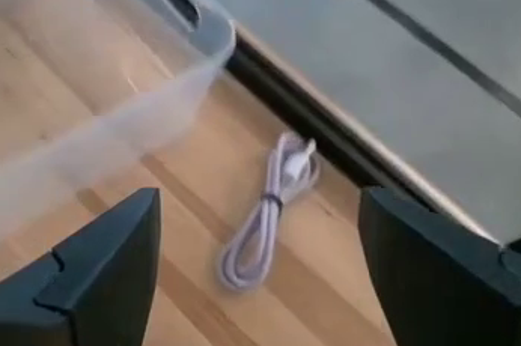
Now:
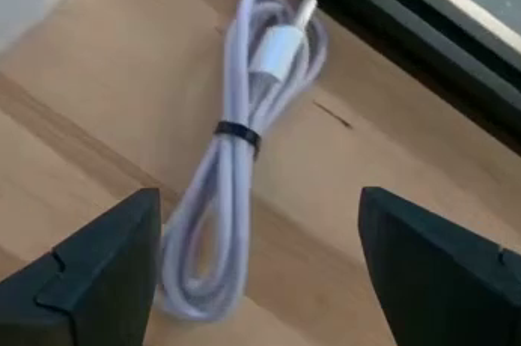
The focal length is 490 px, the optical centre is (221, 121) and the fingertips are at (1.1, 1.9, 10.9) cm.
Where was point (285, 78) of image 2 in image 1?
[297, 179]
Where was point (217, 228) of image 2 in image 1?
[256, 249]
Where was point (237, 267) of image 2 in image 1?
[266, 260]
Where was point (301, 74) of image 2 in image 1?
[306, 179]
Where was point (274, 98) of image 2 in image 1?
[292, 187]
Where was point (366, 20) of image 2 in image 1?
[340, 159]
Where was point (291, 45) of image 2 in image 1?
[302, 162]
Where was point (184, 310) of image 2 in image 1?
[237, 282]
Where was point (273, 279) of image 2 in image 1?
[283, 283]
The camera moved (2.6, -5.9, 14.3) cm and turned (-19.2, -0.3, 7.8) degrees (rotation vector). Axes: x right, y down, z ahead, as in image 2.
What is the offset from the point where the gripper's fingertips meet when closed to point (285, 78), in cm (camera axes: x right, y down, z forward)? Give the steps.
In image 1: (297, 179)
Lens distortion: small
With the camera's turn undone = (297, 179) rotated by (19.2, 0.3, -7.8) degrees = (297, 2)
Disparity in y = 2 - 78 = -76 px
Pixels from centre = 2 - 121 = -119 px
Depth = (focal length * move down - pixels from centre * move ahead) / disparity = (490 * (-5.9) - (-119) * 14.3) / (-76) = (-2891 - (-1701.7)) / (-76) = -1189.3 / (-76) = 15.6 cm
Right of the camera = (x - centre x) * depth / focal length = (285 - 221) * 15.6 / 490 = 2.0 cm
Down from the camera = (y - centre y) * depth / focal length = (78 - 121) * 15.6 / 490 = -1.4 cm
Offset = (right, down, depth) - fingertips = (2.0, -1.4, 15.6) - (1.1, 1.9, 10.9) = (0.9, -3.3, 4.7) cm
Would the fingertips close on that exact spot? no
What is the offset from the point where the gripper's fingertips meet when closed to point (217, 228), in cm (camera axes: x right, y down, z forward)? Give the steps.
In image 1: (256, 249)
Lens distortion: small
With the camera's turn undone = (256, 249) rotated by (19.2, 0.3, -7.8) degrees = (263, 77)
Disparity in y = 77 - 228 = -151 px
Pixels from centre = 77 - 121 = -44 px
Depth = (focal length * move down - pixels from centre * move ahead) / disparity = (490 * (-5.9) - (-44) * 14.3) / (-151) = (-2891 - (-629.2)) / (-151) = -2261.8 / (-151) = 15.0 cm
Right of the camera = (x - centre x) * depth / focal length = (217 - 221) * 15.0 / 490 = -0.1 cm
Down from the camera = (y - centre y) * depth / focal length = (228 - 121) * 15.0 / 490 = 3.3 cm
Offset = (right, down, depth) - fingertips = (-0.1, 3.3, 15.0) - (1.1, 1.9, 10.9) = (-1.2, 1.4, 4.1) cm
Would the fingertips close on that exact spot? no
